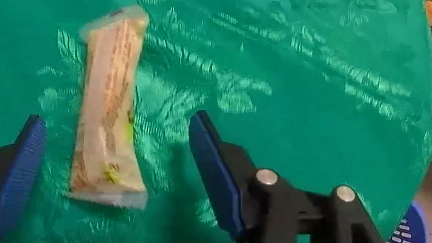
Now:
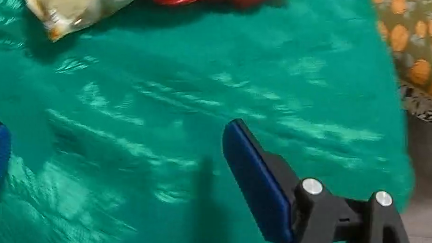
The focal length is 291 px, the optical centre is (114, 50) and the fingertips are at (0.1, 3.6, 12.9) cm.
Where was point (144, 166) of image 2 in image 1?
[212, 79]
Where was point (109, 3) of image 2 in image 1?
out of view
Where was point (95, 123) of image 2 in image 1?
[174, 41]
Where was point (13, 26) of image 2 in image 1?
out of view
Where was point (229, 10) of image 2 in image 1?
out of view
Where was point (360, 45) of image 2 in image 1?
[404, 11]
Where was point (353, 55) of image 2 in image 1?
[396, 19]
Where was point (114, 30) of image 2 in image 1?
out of view
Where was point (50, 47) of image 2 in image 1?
out of view
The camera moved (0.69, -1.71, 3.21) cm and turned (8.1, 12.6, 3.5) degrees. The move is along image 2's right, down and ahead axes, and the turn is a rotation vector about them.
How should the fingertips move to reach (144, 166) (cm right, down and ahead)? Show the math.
Same point in image 1: (212, 79)
Lens distortion: too large to triangulate
Depth ≈ 12.2 cm
Right of the camera ≈ 1.3 cm
Down from the camera ≈ 5.2 cm
From the fingertips = (right, down, depth) - fingertips = (1.3, 5.2, 12.2) - (0.1, 3.6, 12.9) = (1.2, 1.6, -0.7) cm
Between the fingers? maybe
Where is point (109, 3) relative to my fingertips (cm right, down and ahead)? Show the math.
Same point in image 1: out of view, so can't triangulate
Depth ≈ 16.5 cm
Right of the camera = (x - centre x) × depth / focal length = (109 - 114) × 16.5 / 291 = -0.3 cm
Down from the camera = (y - centre y) × depth / focal length = (3 - 50) × 16.5 / 291 = -2.7 cm
From the fingertips = (right, down, depth) - fingertips = (-0.3, -2.7, 16.5) - (0.1, 3.6, 12.9) = (-0.4, -6.3, 3.6) cm
Between the fingers? no
